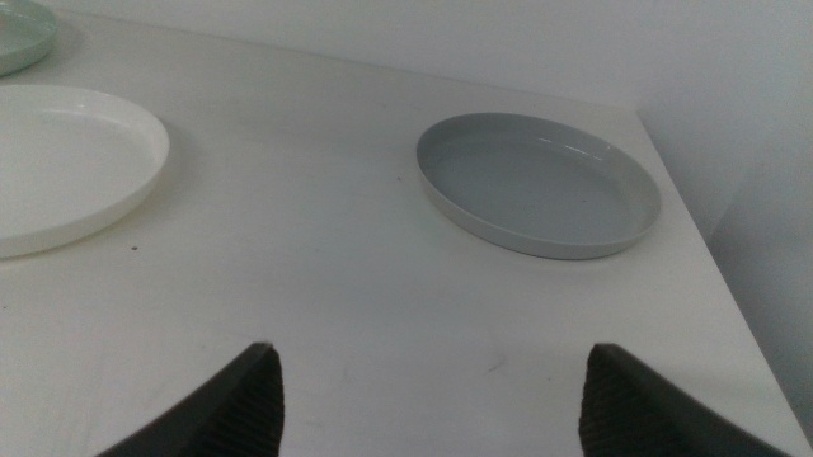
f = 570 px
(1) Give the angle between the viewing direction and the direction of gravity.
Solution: 55°
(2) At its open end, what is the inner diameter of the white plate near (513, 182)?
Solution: 178 millimetres
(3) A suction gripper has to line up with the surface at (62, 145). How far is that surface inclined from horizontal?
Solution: 0°
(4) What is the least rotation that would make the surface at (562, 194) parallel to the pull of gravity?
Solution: 90°
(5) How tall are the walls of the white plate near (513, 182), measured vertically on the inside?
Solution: 16 millimetres
